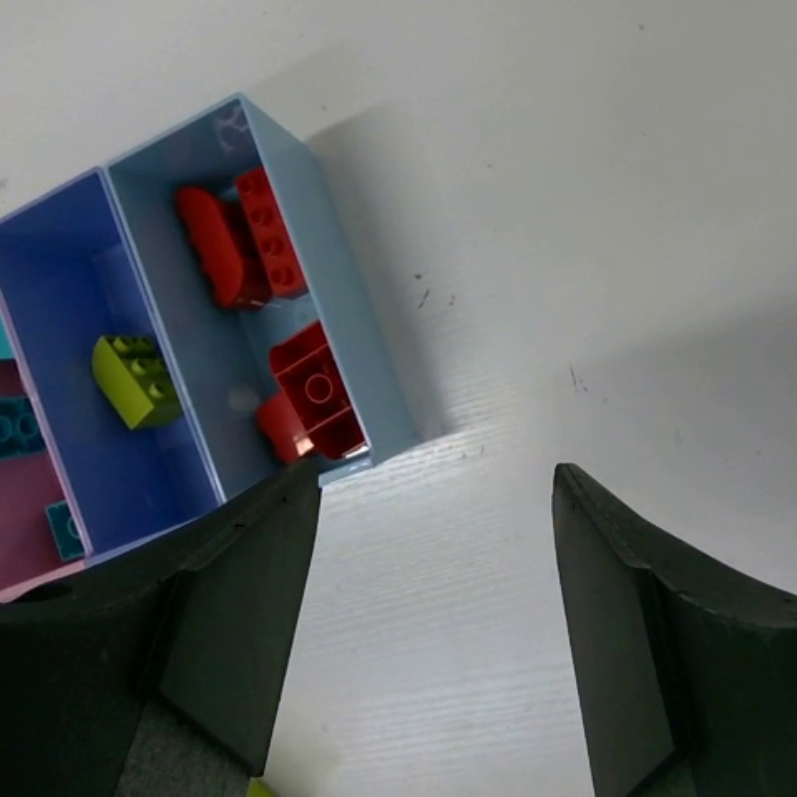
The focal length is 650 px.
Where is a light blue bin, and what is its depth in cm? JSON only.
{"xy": [347, 283], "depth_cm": 31.6}
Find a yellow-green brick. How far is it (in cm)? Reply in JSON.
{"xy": [136, 379], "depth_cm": 33.1}
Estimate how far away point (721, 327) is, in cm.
30.2
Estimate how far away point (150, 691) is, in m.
0.071
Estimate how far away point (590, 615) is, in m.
0.106
